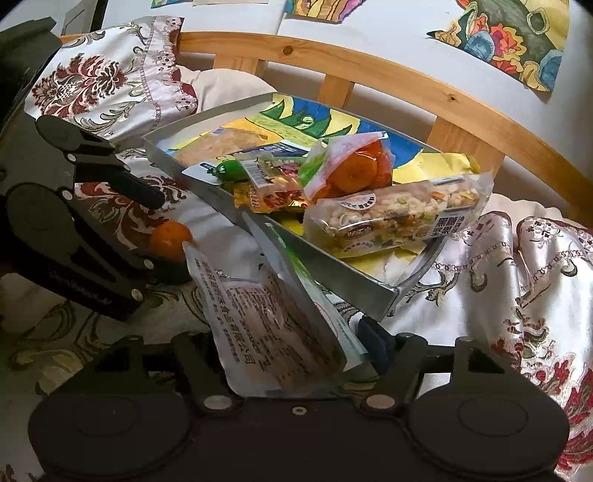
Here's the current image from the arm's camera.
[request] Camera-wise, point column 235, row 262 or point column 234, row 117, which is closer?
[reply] point column 235, row 262
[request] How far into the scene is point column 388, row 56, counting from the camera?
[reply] 372 millimetres
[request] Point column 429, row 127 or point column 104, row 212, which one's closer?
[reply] point column 104, row 212
